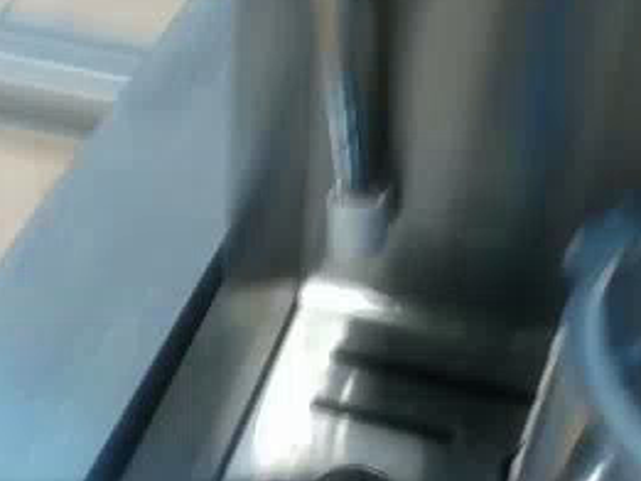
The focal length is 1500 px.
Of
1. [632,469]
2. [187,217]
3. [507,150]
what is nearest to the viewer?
[632,469]

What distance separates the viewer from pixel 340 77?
32.1 cm

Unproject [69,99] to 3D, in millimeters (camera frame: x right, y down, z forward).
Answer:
(-79, -44, 486)

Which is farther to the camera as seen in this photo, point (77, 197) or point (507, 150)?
point (77, 197)

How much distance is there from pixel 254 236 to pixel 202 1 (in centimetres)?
13.3

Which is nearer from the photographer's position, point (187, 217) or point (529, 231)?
point (529, 231)

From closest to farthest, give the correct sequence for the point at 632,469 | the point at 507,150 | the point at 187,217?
the point at 632,469
the point at 507,150
the point at 187,217

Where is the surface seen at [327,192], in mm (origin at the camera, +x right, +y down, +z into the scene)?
(2, -11, 346)

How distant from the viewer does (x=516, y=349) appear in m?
0.349

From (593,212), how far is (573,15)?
0.154ft

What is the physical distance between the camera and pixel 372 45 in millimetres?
316

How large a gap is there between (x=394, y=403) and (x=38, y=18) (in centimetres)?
27.6

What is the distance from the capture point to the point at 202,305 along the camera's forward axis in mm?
372

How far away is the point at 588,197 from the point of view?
32.7cm

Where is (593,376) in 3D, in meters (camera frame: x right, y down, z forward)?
(0.033, 0.016, 0.181)

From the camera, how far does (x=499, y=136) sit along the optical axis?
323mm

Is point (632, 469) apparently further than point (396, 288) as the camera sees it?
No

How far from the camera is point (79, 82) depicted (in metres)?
0.488

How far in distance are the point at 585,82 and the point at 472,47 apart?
24 mm

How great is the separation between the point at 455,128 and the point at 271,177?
0.161 ft

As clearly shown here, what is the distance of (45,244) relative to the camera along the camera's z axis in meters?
0.389

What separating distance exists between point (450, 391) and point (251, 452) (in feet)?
0.159

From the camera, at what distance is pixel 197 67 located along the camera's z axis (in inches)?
17.61
